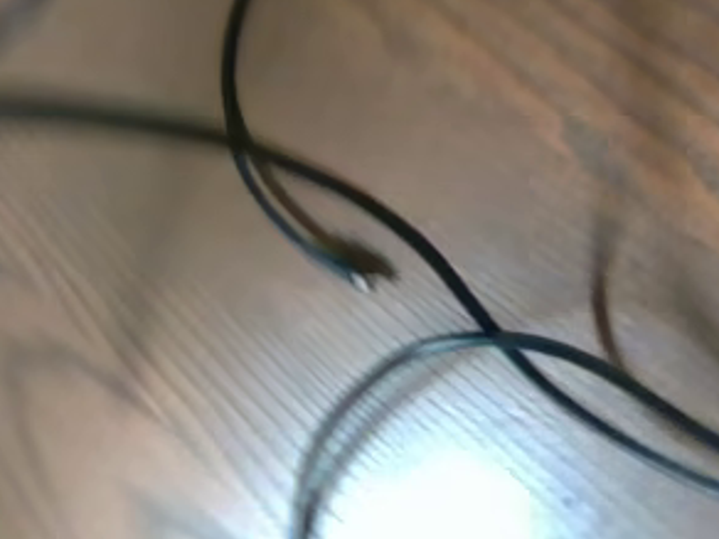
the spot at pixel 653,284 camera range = 25 cm
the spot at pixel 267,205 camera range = 33 cm
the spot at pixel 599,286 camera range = 26 cm
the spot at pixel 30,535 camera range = 37 cm
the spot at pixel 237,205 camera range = 33 cm
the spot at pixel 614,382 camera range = 26 cm
